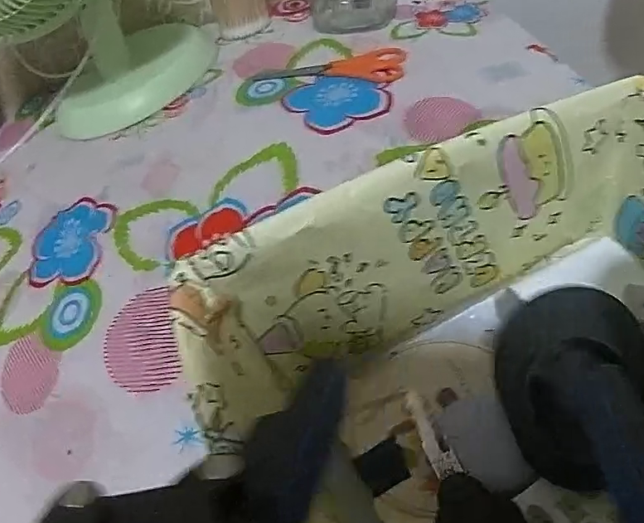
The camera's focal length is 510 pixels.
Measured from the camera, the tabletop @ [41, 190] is 14.9 in away.
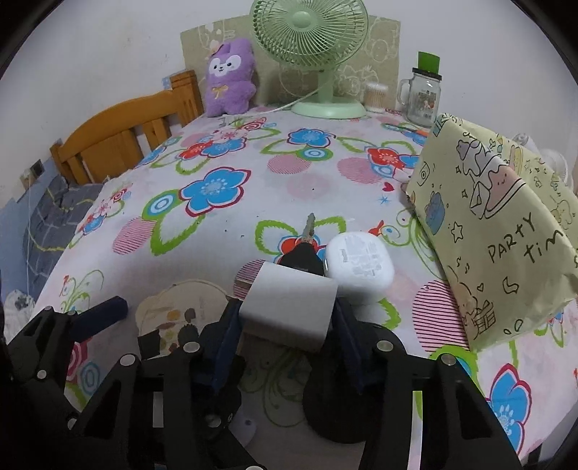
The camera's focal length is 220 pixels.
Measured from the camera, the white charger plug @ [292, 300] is 4.4 in away.
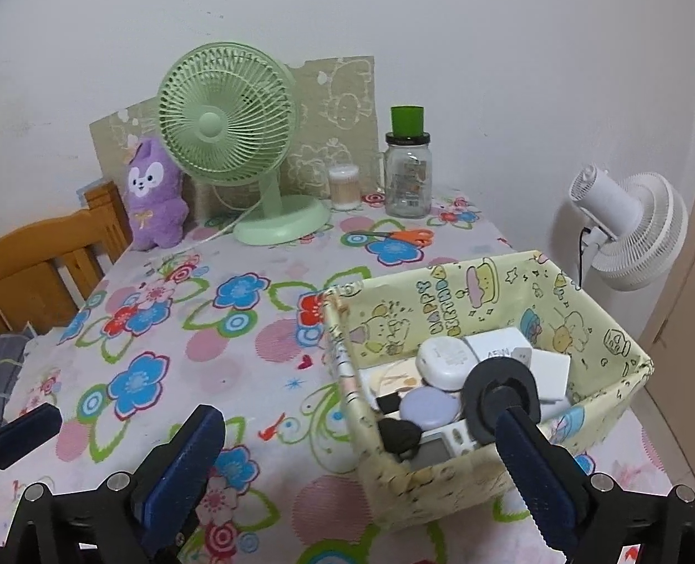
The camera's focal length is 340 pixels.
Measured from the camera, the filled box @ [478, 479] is 5.3 in away.
